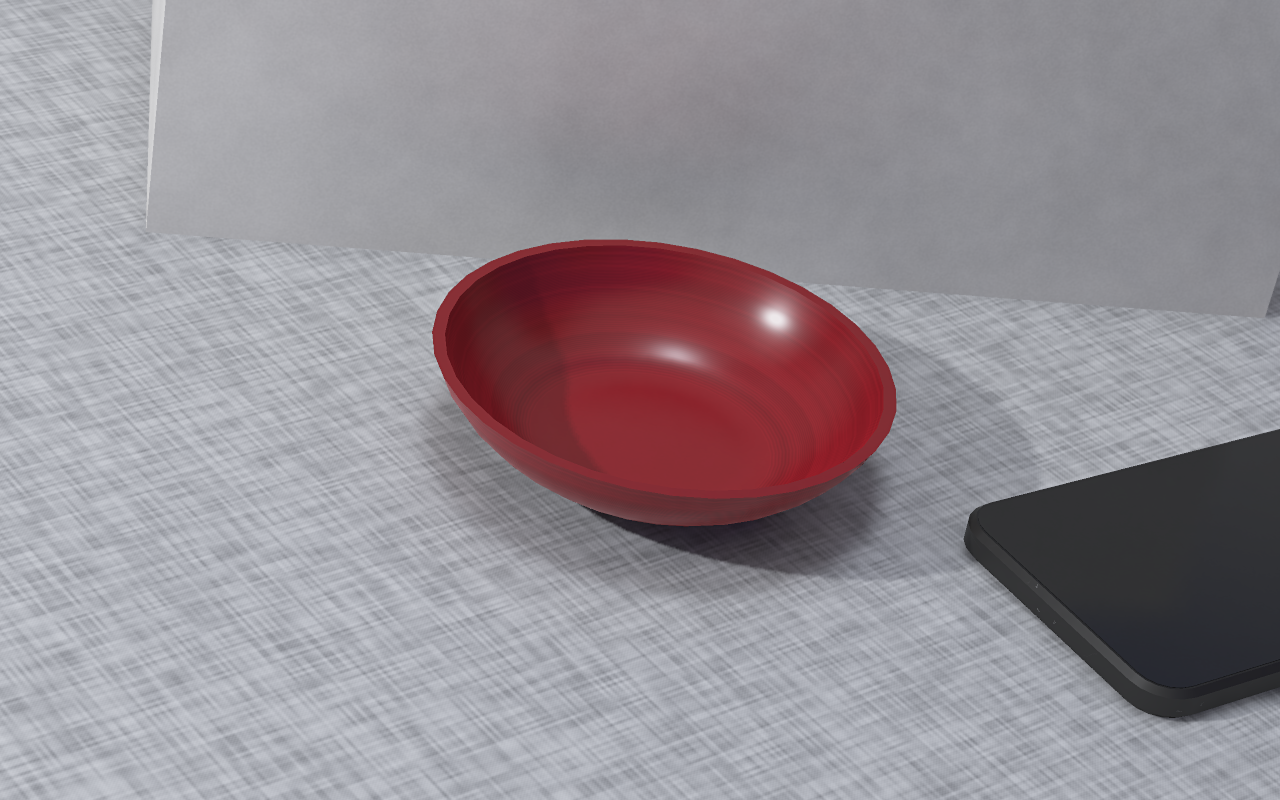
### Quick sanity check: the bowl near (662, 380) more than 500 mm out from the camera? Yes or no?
yes

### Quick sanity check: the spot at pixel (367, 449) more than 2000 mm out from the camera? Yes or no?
no

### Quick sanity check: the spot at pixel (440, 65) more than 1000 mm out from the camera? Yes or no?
no

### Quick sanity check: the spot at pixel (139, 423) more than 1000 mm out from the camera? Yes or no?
no

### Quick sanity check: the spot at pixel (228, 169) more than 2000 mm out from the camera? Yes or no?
no

